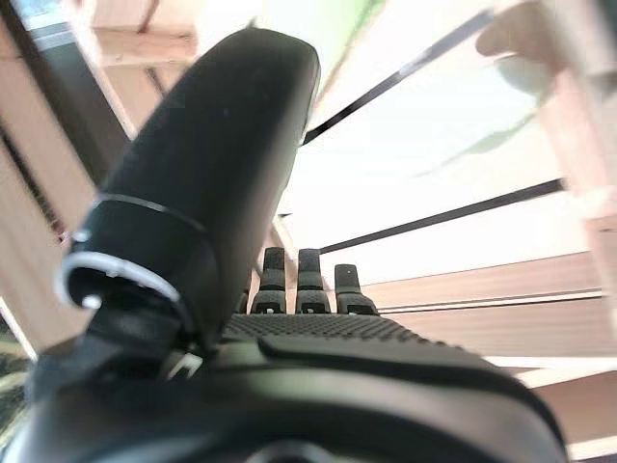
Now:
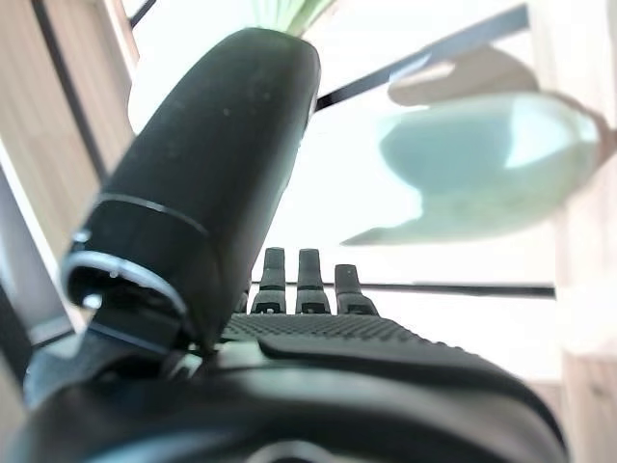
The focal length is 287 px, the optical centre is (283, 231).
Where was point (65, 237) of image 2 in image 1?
hidden
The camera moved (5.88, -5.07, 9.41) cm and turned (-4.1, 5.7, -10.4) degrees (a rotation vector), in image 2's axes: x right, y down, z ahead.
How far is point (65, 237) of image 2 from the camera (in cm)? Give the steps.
In image 1: hidden, so can't triangulate
Depth: about 25.6 cm
